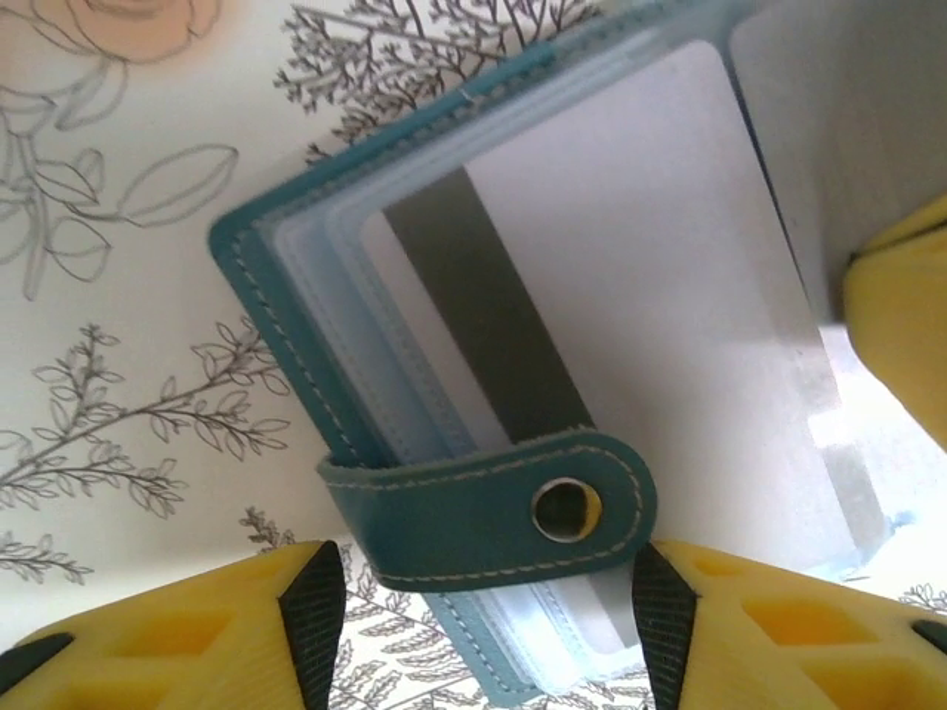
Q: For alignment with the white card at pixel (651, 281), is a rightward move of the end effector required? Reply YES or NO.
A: YES
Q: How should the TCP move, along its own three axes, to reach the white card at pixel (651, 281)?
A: right: 24 mm, up: 44 mm, forward: 13 mm
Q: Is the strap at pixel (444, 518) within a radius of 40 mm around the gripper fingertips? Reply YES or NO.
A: YES
